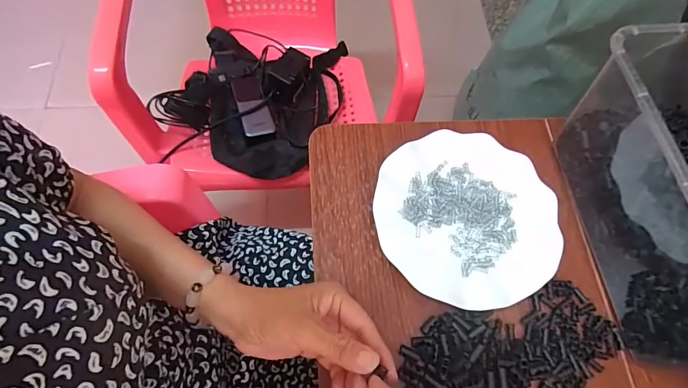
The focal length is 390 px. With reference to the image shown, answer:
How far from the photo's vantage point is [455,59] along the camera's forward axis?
49.07 inches

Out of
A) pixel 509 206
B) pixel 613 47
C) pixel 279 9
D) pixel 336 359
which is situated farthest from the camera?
pixel 279 9

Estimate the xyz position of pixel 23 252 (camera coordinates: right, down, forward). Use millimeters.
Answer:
(-178, 33, 215)

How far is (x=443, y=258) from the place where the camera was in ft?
1.275

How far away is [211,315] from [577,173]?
0.395m

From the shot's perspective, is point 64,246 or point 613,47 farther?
point 613,47

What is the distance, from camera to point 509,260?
39.0cm

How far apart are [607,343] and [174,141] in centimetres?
67.2

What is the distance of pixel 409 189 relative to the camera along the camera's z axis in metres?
0.413

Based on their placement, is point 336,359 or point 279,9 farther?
point 279,9

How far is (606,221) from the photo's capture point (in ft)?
1.259

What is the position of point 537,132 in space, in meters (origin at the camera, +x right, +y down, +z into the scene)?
(0.235, -0.074, 0.469)

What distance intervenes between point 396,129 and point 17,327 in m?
0.373

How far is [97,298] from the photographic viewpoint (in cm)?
23.5

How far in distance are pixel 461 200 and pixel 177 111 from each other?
0.490m

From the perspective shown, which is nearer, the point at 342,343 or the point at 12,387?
the point at 12,387

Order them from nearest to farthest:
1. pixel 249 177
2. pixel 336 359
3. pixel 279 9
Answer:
pixel 336 359, pixel 249 177, pixel 279 9

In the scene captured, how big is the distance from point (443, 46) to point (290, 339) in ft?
3.884

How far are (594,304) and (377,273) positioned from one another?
21.5 centimetres

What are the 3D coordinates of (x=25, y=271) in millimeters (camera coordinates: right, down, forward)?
(-171, 42, 207)

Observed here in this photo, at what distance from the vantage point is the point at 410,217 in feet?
1.321

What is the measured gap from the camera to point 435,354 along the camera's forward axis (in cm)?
35.4

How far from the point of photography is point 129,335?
9.83 inches
